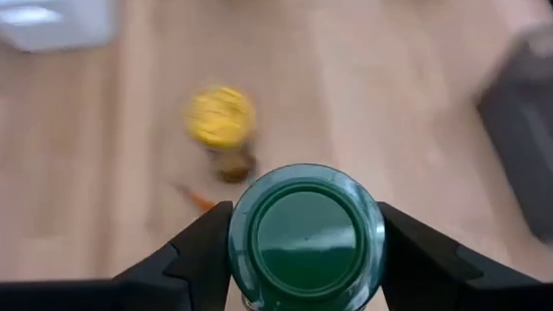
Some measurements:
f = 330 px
From the viewpoint of this photo, the point at 491,89 is 33.4 centimeters away.
The camera is separated from the point at 316,28 by 40.2 centimeters.
The vector from the point at 468,52 to the point at 491,89 has a length of 7.2 centimeters.
Seen from the camera, the point at 468,52 lies further off than the point at 247,159 by about 9.0 centimeters.
Of the point at 278,199 and the point at 139,198, the one in front from the camera's view is the point at 278,199.
